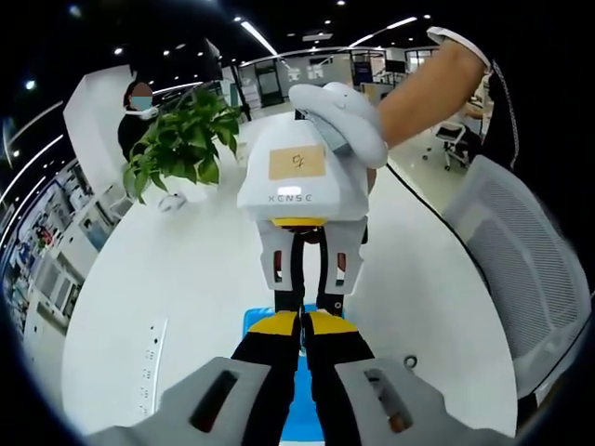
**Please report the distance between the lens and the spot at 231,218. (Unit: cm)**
46.9

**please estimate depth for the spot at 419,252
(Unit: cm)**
29.8

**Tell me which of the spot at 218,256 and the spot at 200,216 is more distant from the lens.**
spot at 200,216

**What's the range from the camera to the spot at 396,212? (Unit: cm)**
38.1

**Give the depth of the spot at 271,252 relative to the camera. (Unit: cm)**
15.5

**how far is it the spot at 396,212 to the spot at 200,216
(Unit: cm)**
50.5

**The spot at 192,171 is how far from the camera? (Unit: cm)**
42.9

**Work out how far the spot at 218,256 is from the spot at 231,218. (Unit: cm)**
12.2

